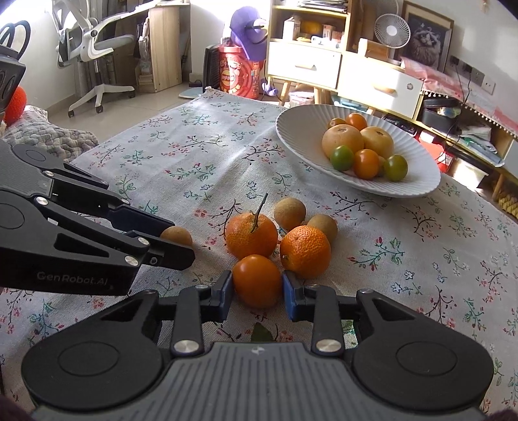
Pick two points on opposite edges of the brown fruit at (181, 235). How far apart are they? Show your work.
Physical size ≈ 2.1 cm
Opposite edges: (163, 230), (192, 239)
Apparent size = sqrt((192 - 163)^2 + (239 - 230)^2) = 30 px
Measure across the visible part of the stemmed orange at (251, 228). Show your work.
Physical size ≈ 3.5 cm
Opposite edges: (225, 236), (273, 223)
Apparent size = sqrt((273 - 225)^2 + (236 - 223)^2) = 50 px
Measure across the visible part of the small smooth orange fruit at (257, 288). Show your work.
Physical size ≈ 3.5 cm
Opposite edges: (254, 254), (260, 309)
Apparent size = sqrt((260 - 254)^2 + (309 - 254)^2) = 55 px
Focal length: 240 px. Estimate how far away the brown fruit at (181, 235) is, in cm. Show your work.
Distance = focal length * physical size / apparent size = 240 * 2.1 / 30 = 16.8 cm
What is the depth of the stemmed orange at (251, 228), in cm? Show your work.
Distance = focal length * physical size / apparent size = 240 * 3.5 / 50 = 16.8 cm
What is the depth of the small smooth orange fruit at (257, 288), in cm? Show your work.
Distance = focal length * physical size / apparent size = 240 * 3.5 / 55 = 15.3 cm
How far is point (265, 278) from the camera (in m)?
0.140
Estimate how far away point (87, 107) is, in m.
1.382
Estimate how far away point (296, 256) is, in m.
0.150
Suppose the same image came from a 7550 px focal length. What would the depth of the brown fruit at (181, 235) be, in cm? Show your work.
Distance = focal length * physical size / apparent size = 7550 * 2.1 / 30 = 528.5 cm
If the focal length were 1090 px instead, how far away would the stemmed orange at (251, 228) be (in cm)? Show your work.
Distance = focal length * physical size / apparent size = 1090 * 3.5 / 50 = 76.3 cm
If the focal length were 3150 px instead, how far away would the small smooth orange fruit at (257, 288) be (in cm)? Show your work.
Distance = focal length * physical size / apparent size = 3150 * 3.5 / 55 = 200.5 cm
